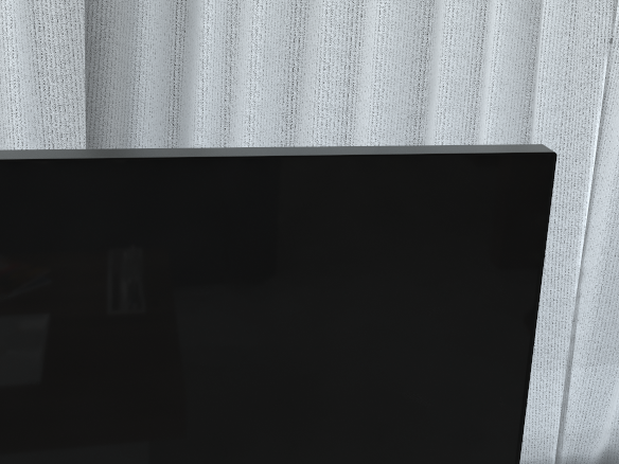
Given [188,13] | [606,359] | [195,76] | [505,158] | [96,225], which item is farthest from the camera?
[606,359]

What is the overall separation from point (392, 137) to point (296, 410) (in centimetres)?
143

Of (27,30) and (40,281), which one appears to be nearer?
(40,281)

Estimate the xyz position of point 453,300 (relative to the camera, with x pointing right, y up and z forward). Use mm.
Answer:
(89, -42, 585)

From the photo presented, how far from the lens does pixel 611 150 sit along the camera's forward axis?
6.89 feet

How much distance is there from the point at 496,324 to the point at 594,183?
1604 millimetres

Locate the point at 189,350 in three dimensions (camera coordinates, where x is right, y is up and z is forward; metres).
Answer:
(-0.07, -0.07, 0.56)

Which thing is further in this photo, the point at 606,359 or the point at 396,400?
the point at 606,359

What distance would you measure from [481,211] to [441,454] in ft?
0.55

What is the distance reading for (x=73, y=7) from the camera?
1770 mm

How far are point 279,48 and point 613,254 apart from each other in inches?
37.9

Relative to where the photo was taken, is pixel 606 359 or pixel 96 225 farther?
pixel 606 359

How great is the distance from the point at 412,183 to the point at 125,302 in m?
0.18

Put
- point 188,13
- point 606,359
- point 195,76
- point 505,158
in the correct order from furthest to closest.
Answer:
point 606,359 → point 195,76 → point 188,13 → point 505,158

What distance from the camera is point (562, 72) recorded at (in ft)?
6.54

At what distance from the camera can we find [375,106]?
198cm

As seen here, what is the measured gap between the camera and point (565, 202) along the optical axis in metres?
2.11

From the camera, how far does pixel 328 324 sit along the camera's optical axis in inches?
22.6

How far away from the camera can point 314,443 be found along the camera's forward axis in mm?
601

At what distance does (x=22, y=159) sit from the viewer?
498 millimetres

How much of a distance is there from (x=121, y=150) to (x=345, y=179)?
0.41 feet

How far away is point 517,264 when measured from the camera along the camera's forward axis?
23.0 inches

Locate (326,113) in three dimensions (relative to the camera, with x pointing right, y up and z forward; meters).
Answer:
(0.04, 0.25, 1.94)
